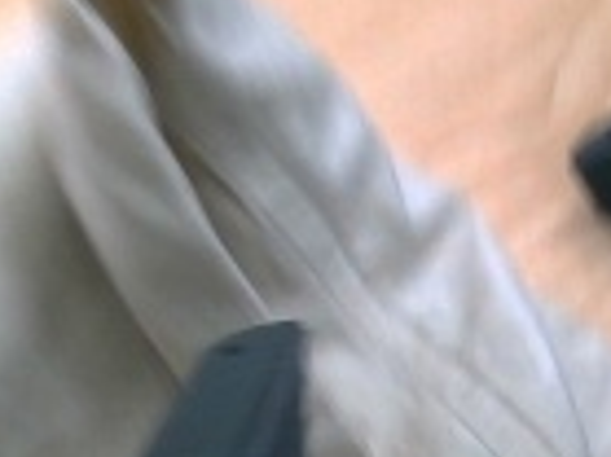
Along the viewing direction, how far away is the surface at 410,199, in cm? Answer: Looks like 20.3 cm.
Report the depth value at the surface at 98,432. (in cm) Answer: Around 16.7 cm.
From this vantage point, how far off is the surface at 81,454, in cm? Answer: Estimated at 16.5 cm.
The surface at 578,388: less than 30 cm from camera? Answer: yes
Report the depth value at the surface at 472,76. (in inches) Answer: It's 9.3 in away.
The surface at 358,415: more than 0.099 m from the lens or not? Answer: yes
